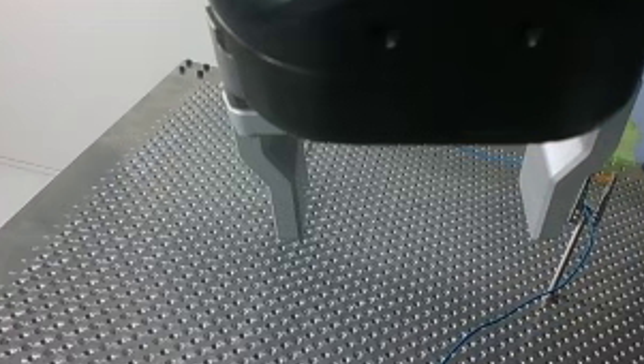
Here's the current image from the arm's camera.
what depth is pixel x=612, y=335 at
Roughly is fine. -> 68 centimeters.
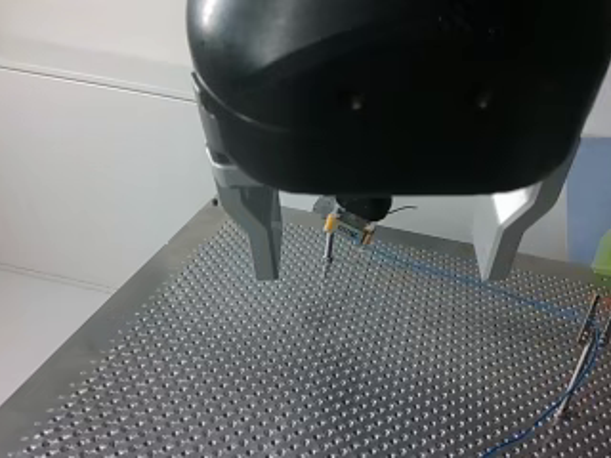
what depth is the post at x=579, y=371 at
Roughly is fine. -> 64 centimeters.
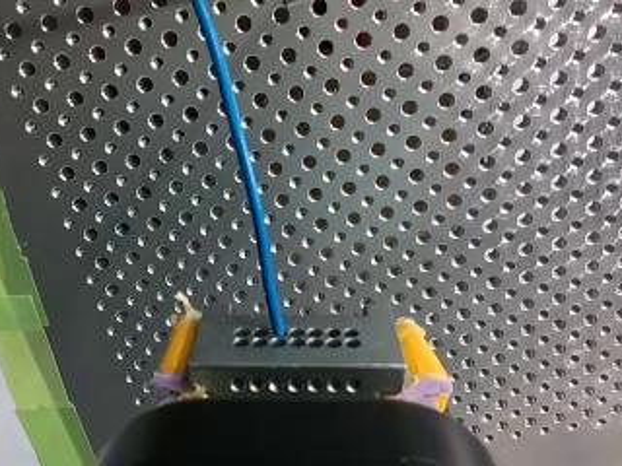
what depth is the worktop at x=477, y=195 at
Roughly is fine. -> 35 centimeters.
